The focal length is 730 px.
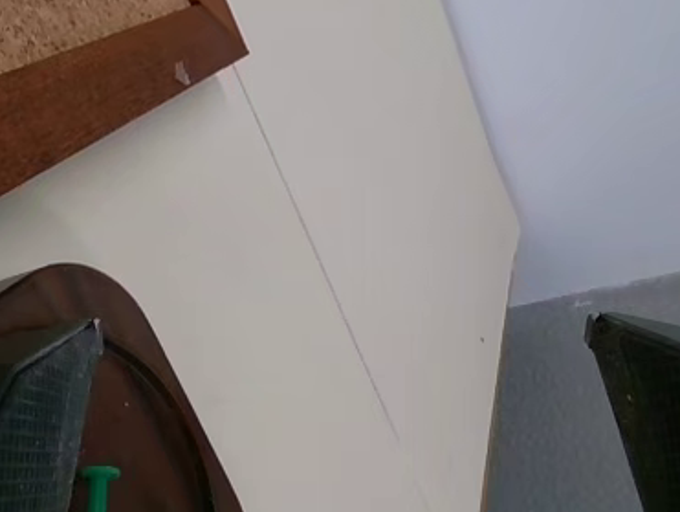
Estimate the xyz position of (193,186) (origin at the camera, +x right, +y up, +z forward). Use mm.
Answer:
(-41, 19, 198)

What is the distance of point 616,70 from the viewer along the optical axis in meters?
0.584

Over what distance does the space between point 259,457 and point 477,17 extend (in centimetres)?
47.4

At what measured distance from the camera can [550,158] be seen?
0.630 m

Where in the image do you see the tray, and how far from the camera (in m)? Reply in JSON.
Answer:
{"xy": [182, 422], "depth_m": 0.160}

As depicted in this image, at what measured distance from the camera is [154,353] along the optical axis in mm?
154

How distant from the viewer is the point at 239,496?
0.613ft

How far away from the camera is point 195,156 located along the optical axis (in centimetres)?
20.2

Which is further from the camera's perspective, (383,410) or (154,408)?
(383,410)

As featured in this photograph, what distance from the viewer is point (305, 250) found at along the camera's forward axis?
26.1cm

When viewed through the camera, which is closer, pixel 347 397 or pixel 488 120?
pixel 347 397

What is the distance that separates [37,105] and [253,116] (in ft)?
0.392

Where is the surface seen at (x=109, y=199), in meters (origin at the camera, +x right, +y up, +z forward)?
(-0.053, 0.013, 0.161)

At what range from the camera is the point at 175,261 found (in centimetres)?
18.2

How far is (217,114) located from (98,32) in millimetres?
67

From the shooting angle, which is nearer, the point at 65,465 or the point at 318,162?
the point at 65,465

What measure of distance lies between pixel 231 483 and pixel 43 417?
0.117 m

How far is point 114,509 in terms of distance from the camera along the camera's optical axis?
0.448 feet
